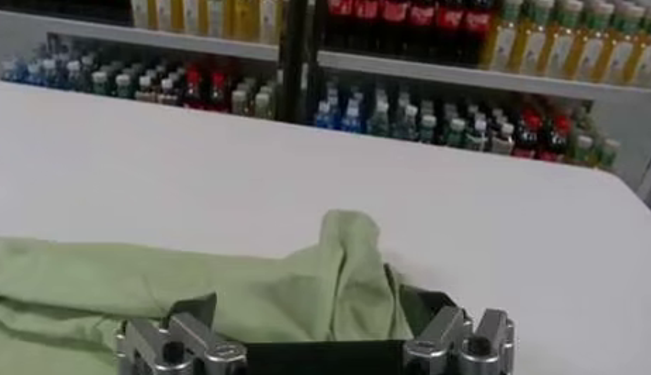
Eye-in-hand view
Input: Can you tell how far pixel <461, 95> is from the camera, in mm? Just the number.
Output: 1526
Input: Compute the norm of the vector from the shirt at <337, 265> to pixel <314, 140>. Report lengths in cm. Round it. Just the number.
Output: 28
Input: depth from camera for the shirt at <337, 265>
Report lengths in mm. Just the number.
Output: 328
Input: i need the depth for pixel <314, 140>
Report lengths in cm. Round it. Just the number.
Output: 58
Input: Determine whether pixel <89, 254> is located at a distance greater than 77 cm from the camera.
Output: no
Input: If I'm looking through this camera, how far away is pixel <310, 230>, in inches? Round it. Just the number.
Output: 17
